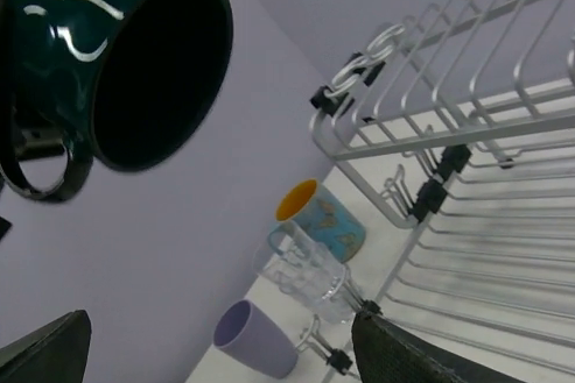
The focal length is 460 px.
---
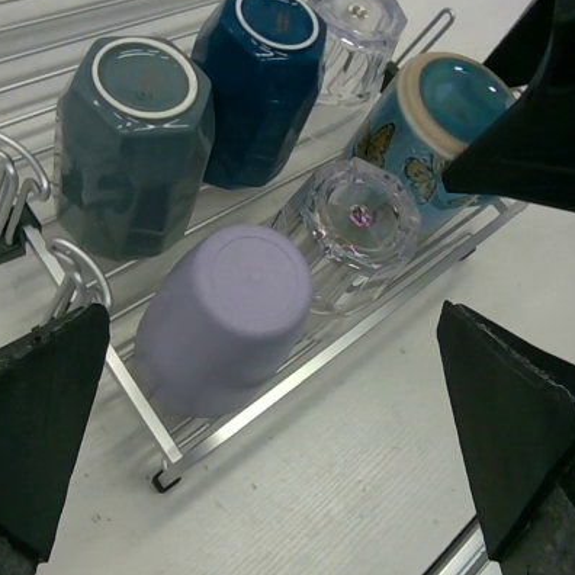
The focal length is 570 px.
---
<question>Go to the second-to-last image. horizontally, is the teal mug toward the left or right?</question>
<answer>left</answer>
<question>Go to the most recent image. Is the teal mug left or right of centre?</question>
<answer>right</answer>
